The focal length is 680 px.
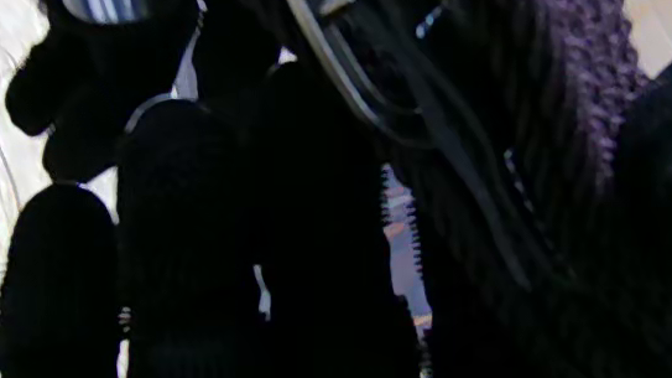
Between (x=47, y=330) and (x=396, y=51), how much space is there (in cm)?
6.6

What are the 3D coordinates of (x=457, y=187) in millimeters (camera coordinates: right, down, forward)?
(17, 0, 92)

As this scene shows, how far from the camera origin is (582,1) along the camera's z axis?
83 mm

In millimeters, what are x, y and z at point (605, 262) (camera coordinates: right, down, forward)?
(33, 9, 81)

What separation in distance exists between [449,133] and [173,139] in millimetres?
40

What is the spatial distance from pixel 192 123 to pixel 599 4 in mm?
59

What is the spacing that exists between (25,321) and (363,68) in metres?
0.064

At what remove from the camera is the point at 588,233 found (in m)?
0.081

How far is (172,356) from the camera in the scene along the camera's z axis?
3.72 inches

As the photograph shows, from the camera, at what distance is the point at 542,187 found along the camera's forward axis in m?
0.082

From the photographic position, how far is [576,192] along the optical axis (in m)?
0.080

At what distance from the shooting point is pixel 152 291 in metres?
0.096

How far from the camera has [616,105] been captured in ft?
0.275

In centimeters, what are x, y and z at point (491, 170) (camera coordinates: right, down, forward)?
(2.0, -0.2, 8.6)

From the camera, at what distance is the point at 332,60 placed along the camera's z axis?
0.094 meters

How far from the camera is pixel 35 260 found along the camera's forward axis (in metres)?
0.106

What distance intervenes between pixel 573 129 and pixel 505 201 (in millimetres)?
13
